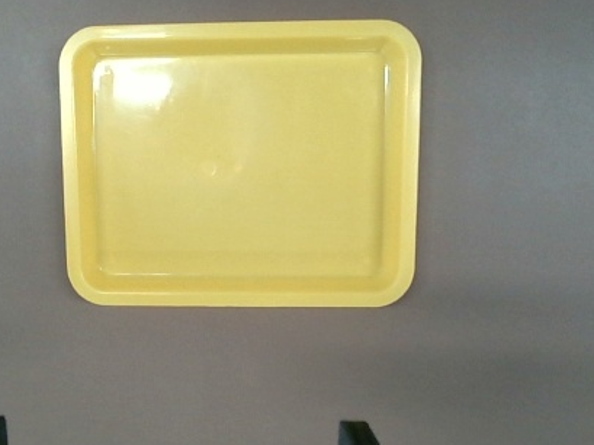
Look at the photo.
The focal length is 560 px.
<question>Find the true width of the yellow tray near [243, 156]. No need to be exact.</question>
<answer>34 cm.</answer>
